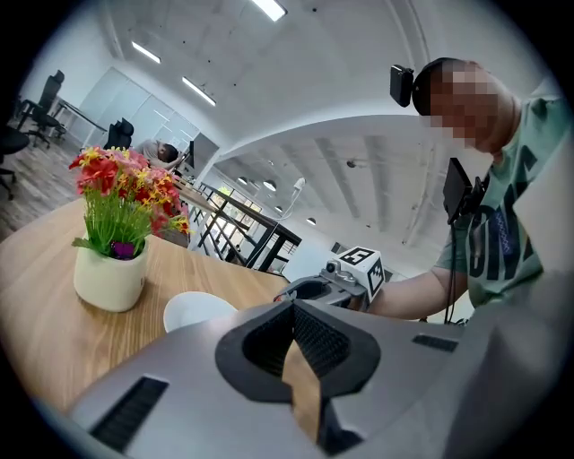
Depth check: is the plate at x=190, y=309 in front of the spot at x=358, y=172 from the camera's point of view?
Yep.
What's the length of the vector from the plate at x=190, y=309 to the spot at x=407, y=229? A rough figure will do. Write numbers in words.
Five hundred sixty-three centimetres.
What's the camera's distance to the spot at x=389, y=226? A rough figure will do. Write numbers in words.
Four hundred sixty-four centimetres.
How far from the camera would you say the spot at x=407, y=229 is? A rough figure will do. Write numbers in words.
Three hundred eighty-two centimetres.
